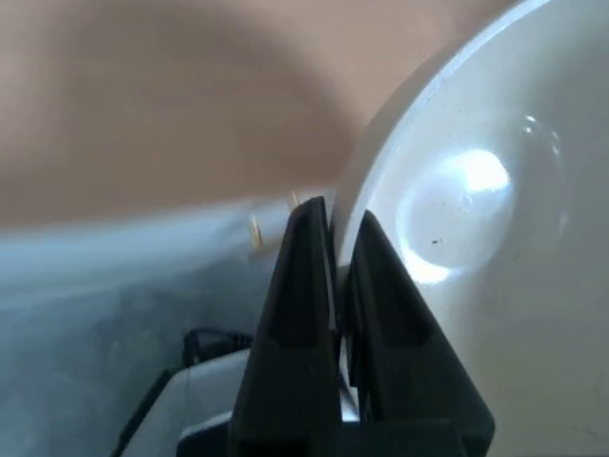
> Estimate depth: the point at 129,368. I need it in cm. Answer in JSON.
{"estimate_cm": 82.9}
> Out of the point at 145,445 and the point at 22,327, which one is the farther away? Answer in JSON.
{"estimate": "point at 22,327"}
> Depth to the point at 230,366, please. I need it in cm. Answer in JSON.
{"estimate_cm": 71.1}
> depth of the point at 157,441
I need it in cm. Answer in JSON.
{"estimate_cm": 63.5}
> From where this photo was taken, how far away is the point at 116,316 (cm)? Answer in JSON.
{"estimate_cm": 83.5}
